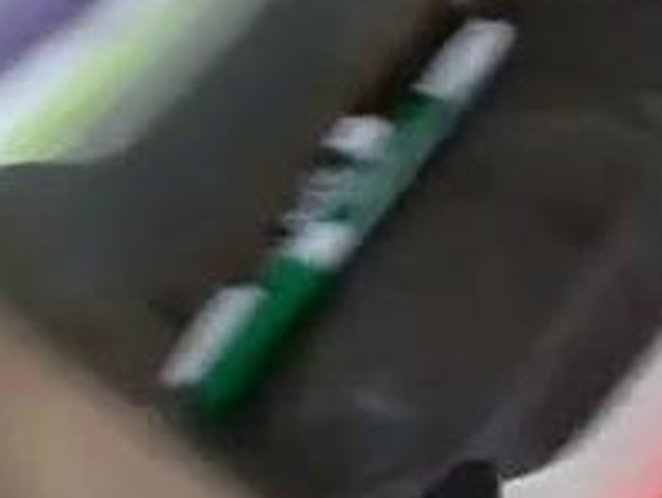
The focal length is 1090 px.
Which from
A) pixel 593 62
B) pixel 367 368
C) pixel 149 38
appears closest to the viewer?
pixel 367 368

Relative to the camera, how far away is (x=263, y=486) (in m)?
0.285

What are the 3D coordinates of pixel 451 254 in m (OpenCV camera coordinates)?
(0.033, 0.001, 0.295)

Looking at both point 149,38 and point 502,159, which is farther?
point 149,38

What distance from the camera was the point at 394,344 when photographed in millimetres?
287

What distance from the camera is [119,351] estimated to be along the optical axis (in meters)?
0.324

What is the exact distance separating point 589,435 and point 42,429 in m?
0.181

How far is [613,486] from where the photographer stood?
0.680 ft

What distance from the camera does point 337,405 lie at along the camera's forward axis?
284 millimetres

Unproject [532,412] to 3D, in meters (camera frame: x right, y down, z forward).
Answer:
(0.035, 0.028, 0.186)

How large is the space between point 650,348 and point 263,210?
0.476 ft

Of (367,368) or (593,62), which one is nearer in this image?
(367,368)

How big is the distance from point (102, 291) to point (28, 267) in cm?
2.8

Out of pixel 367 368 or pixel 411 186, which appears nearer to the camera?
pixel 367 368

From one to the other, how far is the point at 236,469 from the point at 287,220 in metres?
0.070

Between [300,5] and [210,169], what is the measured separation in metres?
0.053

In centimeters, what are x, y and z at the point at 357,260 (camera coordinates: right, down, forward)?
(0.8, 0.3, 30.5)

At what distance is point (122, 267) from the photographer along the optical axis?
294mm

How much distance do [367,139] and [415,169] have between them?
16 millimetres

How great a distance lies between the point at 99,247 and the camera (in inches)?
11.06

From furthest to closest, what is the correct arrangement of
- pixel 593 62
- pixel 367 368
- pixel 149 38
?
pixel 149 38 → pixel 593 62 → pixel 367 368

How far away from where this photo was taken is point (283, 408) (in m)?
0.291

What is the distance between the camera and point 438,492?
0.311 ft
